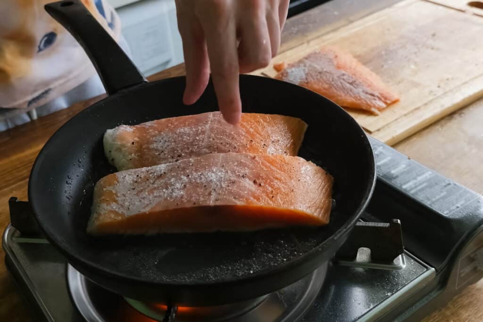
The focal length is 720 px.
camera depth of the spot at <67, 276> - 23.0 inches
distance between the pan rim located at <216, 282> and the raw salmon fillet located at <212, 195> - 4.7 inches
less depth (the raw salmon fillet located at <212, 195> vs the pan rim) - the pan rim
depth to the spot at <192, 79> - 21.6 inches
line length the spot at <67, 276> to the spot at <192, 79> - 7.5 inches
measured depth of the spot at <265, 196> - 22.8 inches
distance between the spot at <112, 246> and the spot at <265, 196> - 5.1 inches
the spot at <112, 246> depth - 22.4 inches
